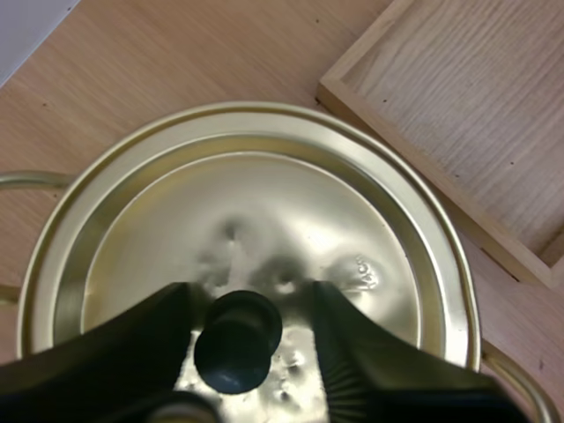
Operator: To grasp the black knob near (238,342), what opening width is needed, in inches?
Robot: 1 inch
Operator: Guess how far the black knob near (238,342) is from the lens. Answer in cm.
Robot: 10 centimeters
